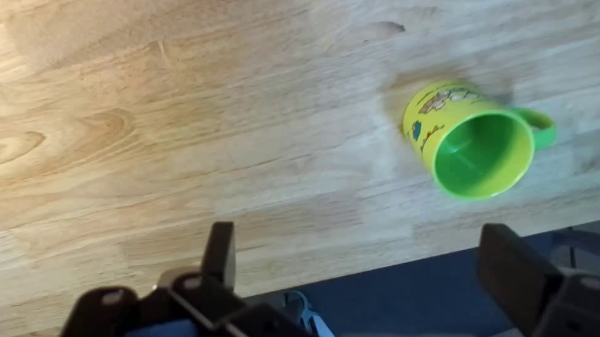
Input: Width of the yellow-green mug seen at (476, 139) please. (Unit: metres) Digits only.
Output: 0.12
